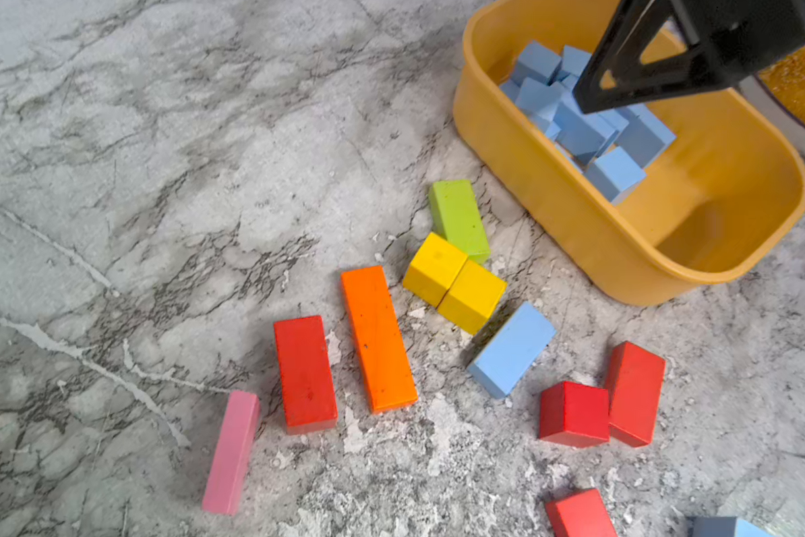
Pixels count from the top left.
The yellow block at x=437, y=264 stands 3cm high.
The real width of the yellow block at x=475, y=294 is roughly 3cm.
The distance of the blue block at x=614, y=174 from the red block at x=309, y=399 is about 27cm.
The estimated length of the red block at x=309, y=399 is 6cm.
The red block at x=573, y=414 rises 3cm from the work surface.
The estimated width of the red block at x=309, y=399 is 3cm.
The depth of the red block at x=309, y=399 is 25cm.
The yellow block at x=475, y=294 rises 3cm from the work surface.
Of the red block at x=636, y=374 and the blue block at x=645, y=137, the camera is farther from the blue block.
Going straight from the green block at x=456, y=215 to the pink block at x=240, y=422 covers 19cm.
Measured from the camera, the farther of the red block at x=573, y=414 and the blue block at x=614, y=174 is the blue block.
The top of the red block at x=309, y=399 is 3cm above the work surface.
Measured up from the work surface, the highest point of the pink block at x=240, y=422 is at 3cm.
